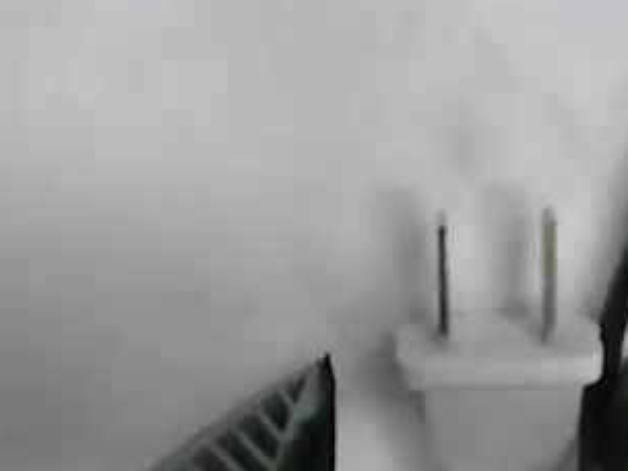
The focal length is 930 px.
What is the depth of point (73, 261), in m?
0.12
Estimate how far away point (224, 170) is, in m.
0.12
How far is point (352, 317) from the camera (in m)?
0.12
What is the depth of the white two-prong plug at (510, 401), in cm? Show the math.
True span: about 2.3 cm
Edges: (428, 429), (600, 372)
Span in the image = sqrt((600 - 428)^2 + (429 - 372)^2) = 181 px
Depth = focal length * true span / span in the image = 930 * 2.3 / 181 = 11.8 cm
